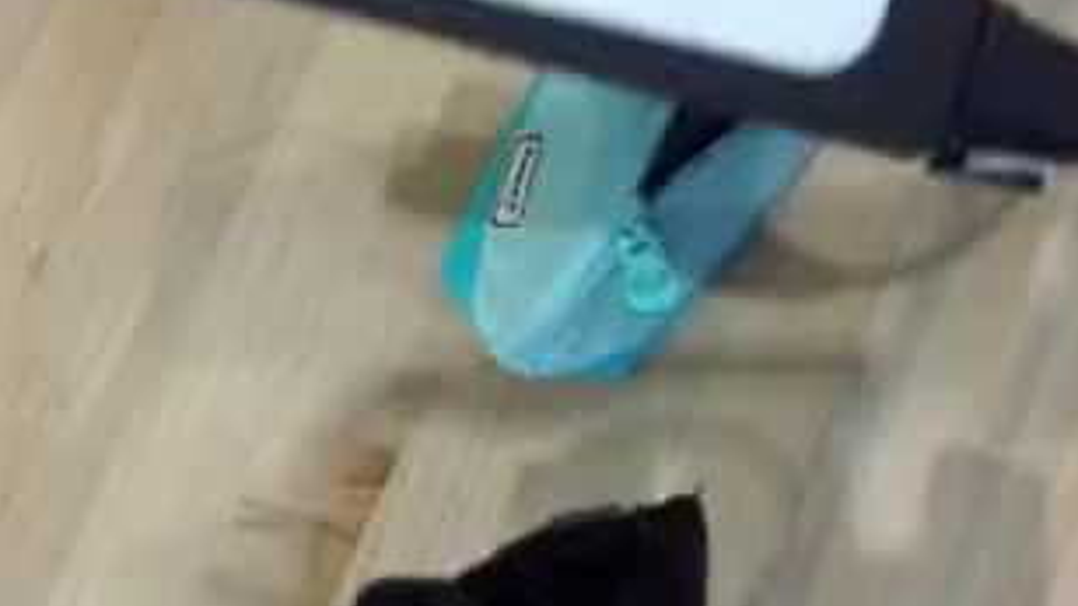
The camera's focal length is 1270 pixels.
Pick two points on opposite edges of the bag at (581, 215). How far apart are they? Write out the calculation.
Physical span ≈ 8.9 cm
Opposite edges: (487, 168), (712, 281)
Apparent span = √((712 − 487)² + (281 − 168)²) = 252 px
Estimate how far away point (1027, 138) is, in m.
0.190
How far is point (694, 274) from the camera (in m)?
0.426
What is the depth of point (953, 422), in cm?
48.3
